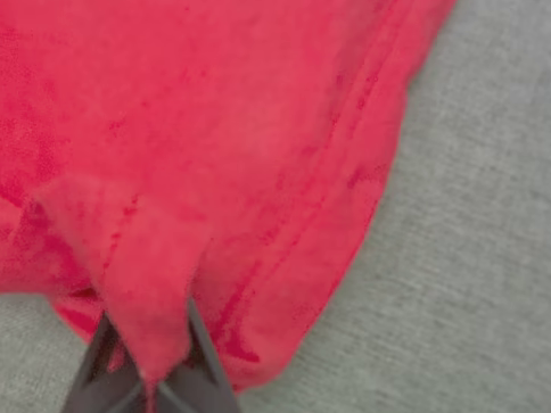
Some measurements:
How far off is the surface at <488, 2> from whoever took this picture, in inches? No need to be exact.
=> 8in.
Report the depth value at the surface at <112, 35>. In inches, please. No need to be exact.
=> 6in.
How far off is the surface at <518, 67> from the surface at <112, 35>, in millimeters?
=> 119mm.
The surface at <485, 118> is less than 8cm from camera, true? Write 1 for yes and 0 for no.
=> 0
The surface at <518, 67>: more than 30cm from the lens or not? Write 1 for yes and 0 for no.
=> 0
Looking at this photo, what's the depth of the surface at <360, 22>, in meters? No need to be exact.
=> 0.17m.
